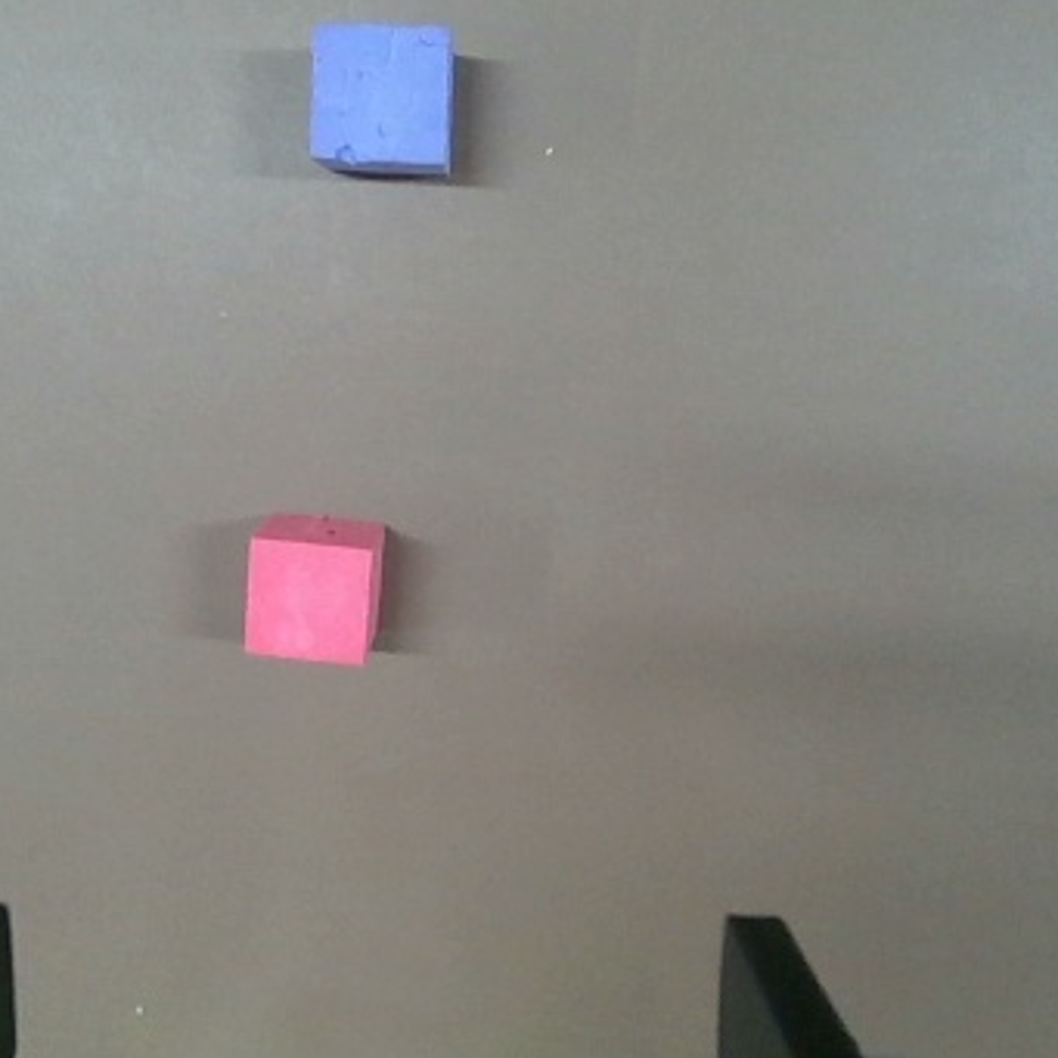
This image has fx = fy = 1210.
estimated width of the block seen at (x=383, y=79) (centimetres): 6.1
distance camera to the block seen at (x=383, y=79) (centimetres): 53.4
